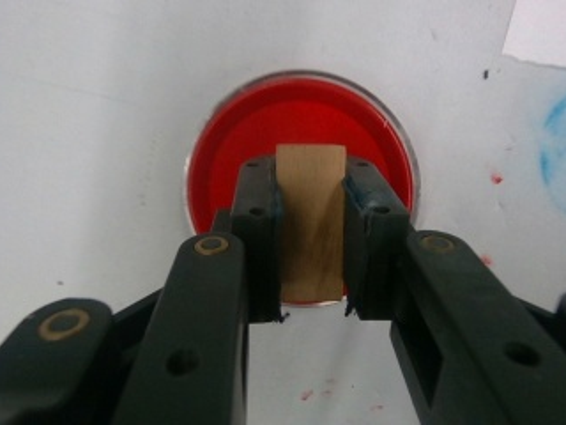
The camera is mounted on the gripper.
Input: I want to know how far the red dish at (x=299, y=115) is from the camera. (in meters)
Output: Estimated at 0.125 m.
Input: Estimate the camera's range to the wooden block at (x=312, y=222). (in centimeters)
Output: Estimated at 9.5 cm.
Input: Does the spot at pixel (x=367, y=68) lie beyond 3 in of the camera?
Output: yes
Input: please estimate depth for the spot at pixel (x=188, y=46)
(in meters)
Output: Around 0.138 m.
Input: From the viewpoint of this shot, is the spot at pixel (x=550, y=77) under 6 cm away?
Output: no
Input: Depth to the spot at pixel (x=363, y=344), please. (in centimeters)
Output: 15.1 cm or so.
